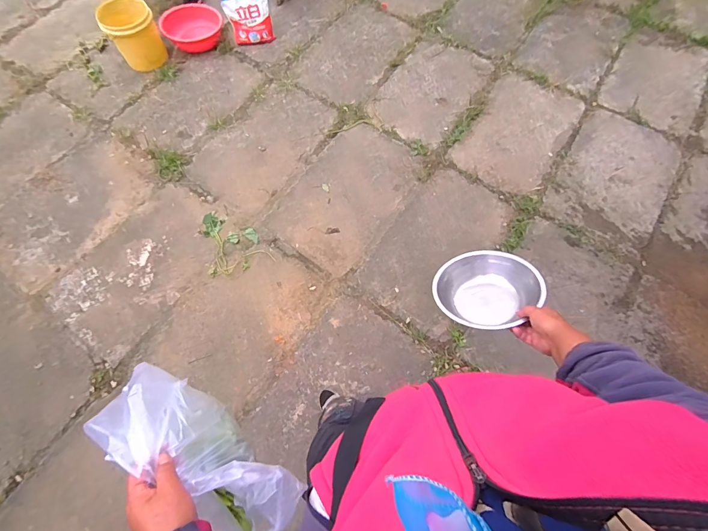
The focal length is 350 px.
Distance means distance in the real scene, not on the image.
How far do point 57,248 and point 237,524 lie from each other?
174.7cm

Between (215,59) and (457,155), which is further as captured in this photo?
(215,59)

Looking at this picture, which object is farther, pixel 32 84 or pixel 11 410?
pixel 32 84

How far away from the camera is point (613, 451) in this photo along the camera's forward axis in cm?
23.6

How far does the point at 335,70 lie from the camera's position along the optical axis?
207.8 centimetres

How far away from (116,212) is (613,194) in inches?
95.43

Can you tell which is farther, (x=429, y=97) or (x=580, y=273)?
(x=429, y=97)

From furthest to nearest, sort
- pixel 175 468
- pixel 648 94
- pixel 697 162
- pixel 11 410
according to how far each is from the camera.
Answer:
1. pixel 648 94
2. pixel 697 162
3. pixel 11 410
4. pixel 175 468

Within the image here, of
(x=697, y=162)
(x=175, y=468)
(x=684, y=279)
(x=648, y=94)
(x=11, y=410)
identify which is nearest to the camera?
(x=175, y=468)

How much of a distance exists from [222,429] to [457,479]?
0.411m

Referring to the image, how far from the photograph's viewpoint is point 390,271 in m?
1.580

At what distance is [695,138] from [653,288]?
0.906 meters

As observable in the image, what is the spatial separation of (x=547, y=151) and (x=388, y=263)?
105.8cm

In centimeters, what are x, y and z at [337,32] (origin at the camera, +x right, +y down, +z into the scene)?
(-10.2, -144.3, 219.7)

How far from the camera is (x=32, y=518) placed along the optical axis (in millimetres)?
1234

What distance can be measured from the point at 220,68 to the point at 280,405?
1929 mm

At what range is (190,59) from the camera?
6.996 ft

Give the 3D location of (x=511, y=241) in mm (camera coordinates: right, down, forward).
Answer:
(717, -108, 1618)

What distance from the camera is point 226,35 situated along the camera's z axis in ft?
7.138

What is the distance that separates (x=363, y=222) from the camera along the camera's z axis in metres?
1.678

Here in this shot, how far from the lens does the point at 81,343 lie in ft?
4.903

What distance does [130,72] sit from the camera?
2.088 m

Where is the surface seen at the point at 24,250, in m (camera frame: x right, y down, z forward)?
(-1.537, -0.069, 1.653)
